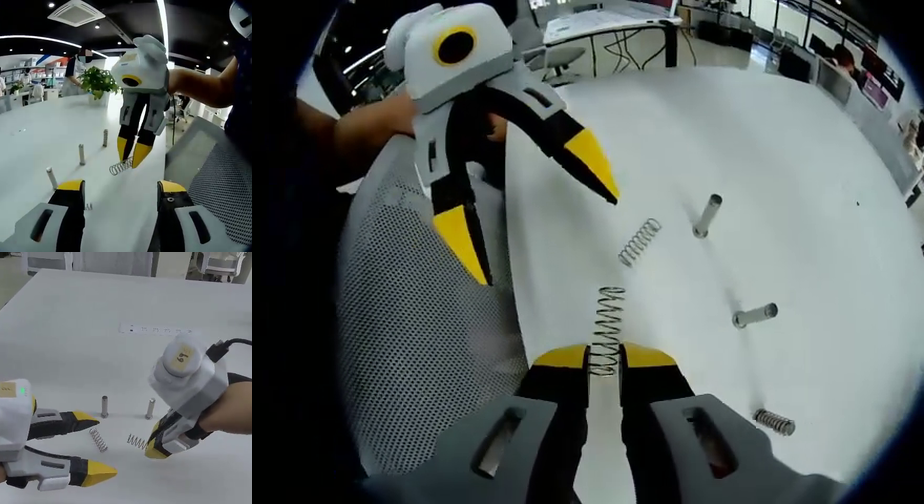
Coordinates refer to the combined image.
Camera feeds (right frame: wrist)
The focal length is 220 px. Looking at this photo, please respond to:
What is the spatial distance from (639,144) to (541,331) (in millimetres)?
265

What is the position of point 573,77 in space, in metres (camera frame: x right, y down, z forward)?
(-0.243, -1.794, 1.847)

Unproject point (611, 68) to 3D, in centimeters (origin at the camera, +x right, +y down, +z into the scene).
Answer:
(15.6, -188.4, 179.9)

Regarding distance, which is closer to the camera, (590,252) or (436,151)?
(436,151)

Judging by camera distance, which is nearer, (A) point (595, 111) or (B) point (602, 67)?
(A) point (595, 111)

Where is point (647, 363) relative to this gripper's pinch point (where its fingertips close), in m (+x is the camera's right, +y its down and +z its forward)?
(0.017, -0.013, -0.043)

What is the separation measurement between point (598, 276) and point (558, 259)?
0.151 ft

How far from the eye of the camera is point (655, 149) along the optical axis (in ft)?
0.90

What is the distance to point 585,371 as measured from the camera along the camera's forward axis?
8.2 centimetres

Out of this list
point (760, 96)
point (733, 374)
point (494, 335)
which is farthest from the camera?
point (760, 96)

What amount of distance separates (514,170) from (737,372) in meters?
0.37

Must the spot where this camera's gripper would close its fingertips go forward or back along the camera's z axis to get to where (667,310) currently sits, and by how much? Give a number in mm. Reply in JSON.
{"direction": "forward", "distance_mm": 65}

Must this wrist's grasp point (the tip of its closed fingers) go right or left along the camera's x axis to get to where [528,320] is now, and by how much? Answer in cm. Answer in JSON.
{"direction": "left", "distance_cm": 7.3}

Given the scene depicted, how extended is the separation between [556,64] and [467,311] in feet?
7.08

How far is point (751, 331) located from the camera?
166mm

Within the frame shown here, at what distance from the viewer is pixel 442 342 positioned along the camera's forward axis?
6.19 inches

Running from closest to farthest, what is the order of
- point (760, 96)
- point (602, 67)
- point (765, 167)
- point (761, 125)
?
1. point (765, 167)
2. point (761, 125)
3. point (760, 96)
4. point (602, 67)

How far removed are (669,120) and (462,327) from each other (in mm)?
396

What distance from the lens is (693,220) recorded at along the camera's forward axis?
0.733 ft

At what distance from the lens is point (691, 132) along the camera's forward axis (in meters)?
0.28

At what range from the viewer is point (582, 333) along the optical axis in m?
0.19

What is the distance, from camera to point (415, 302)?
0.15 metres

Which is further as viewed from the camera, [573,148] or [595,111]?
[595,111]

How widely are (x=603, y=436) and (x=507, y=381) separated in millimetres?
110

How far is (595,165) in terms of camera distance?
0.423ft

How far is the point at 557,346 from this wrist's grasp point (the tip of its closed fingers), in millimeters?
83

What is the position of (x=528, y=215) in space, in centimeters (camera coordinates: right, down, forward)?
(-8.2, -3.9, 25.9)
